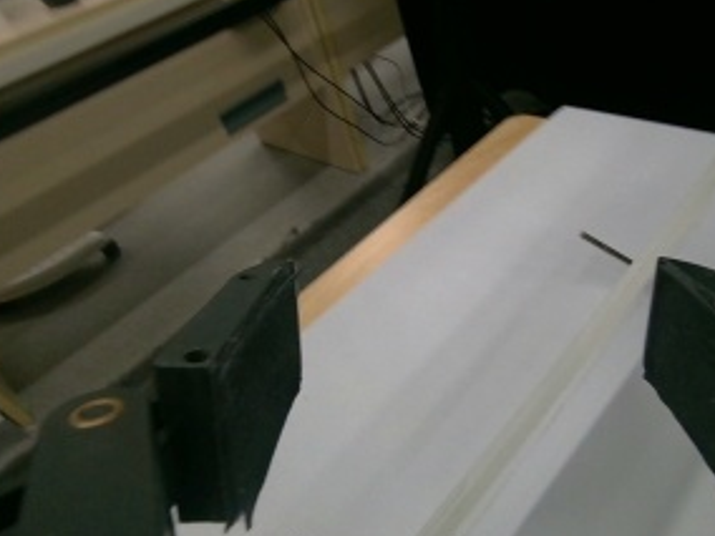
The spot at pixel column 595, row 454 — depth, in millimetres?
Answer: 324 millimetres
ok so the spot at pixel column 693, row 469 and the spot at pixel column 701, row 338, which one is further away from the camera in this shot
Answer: The spot at pixel column 693, row 469
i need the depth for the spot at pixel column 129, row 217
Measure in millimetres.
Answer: 1998 millimetres
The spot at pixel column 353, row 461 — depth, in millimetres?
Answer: 371 millimetres
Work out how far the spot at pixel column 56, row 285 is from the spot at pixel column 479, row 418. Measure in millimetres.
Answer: 1755 millimetres
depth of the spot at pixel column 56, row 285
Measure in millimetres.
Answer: 1802 millimetres
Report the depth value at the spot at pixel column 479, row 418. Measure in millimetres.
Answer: 367 millimetres
